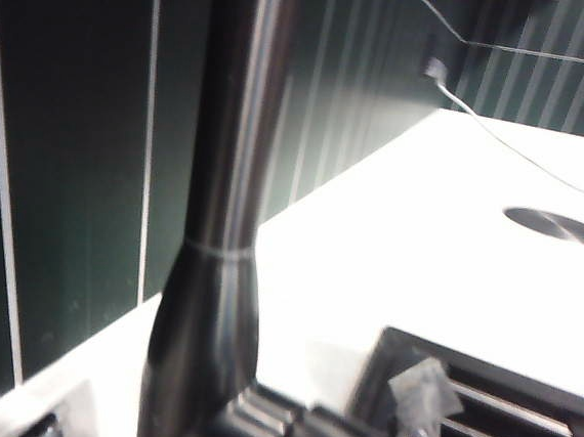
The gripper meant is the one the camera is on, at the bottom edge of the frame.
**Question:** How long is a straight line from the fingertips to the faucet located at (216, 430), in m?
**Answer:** 0.061m

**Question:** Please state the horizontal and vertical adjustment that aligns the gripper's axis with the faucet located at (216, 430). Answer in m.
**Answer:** left 0.007m, down 0.047m

